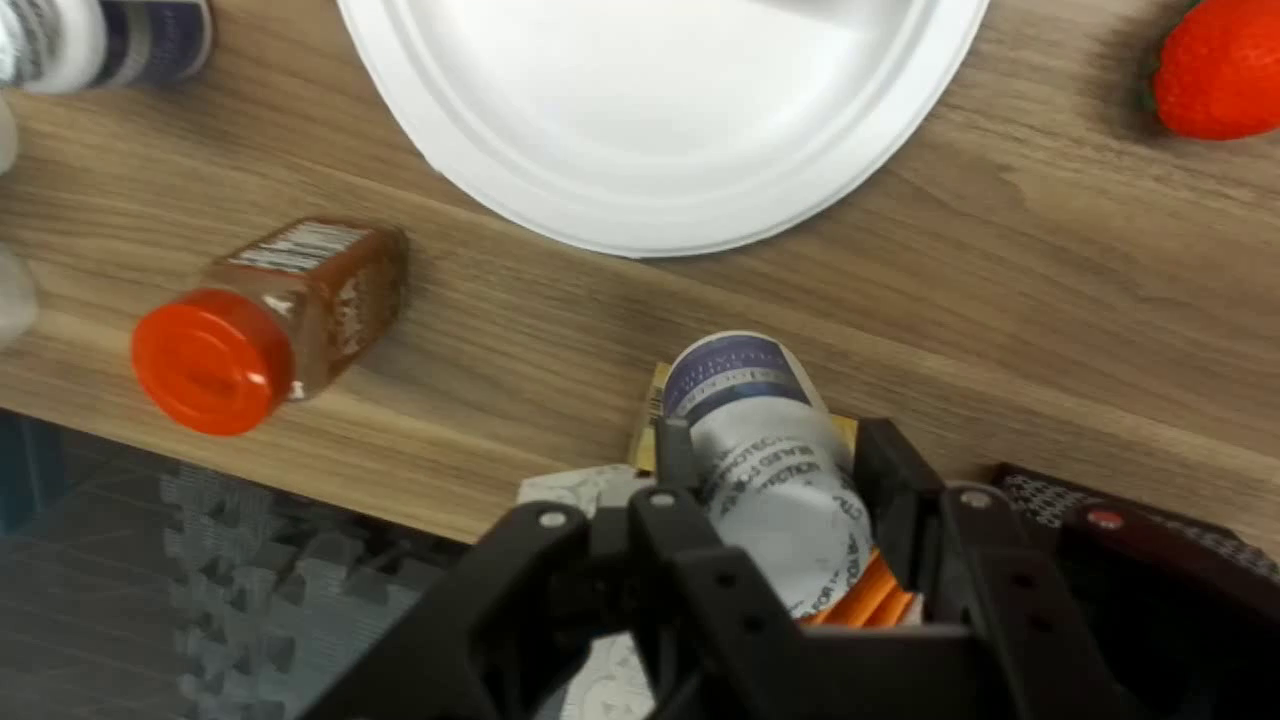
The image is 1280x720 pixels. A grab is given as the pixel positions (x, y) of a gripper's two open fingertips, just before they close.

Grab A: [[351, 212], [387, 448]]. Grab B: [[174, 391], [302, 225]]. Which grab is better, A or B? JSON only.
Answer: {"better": "B", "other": "misses"}

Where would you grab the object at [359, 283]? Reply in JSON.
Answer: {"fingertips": [[229, 242], [310, 417]]}

